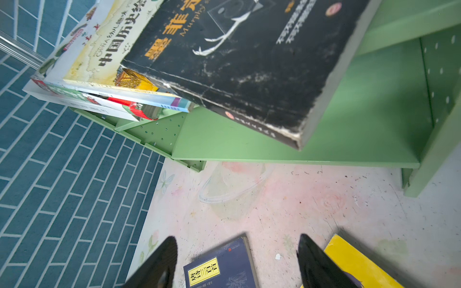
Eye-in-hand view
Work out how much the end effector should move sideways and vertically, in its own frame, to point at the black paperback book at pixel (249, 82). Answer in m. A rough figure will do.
right 0.01 metres / up 0.08 metres
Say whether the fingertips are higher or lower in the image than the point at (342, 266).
higher
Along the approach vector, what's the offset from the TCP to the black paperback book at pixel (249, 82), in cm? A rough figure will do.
3 centimetres
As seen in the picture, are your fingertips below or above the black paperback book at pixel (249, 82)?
below
